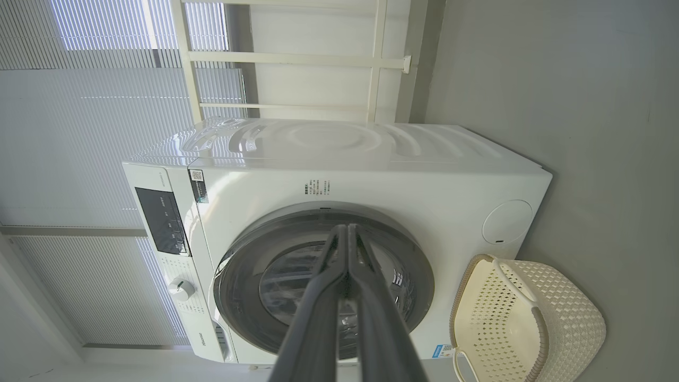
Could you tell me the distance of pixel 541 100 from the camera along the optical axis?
0.506 metres

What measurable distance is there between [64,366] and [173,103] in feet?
7.020

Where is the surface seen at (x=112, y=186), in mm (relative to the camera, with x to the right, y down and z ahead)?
(-1095, -18, 1236)

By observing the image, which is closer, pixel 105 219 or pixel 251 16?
pixel 251 16

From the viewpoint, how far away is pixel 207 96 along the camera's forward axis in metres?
1.059

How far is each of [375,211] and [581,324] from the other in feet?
1.086

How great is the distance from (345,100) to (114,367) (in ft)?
7.759

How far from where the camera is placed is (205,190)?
43.8cm

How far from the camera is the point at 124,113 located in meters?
1.087

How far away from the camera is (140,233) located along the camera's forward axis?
137.1 centimetres

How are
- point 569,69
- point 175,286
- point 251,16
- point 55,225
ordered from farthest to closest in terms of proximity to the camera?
point 55,225 > point 251,16 > point 175,286 > point 569,69

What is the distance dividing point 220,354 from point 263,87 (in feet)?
3.093

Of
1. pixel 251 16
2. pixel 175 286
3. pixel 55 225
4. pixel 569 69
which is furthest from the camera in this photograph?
pixel 55 225

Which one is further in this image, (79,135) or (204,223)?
(79,135)

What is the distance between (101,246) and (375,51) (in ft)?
5.671

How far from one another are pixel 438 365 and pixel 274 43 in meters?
1.395

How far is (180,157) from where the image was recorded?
45.3 centimetres

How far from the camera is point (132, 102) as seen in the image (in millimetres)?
1071

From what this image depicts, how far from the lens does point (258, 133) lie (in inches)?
23.08

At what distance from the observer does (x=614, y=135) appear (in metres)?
0.367

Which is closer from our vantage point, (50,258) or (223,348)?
(223,348)

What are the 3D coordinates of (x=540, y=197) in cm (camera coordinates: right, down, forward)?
(37.5, 1.4, 47.1)

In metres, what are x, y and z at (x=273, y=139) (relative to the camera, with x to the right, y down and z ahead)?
(-0.136, -0.107, 0.548)
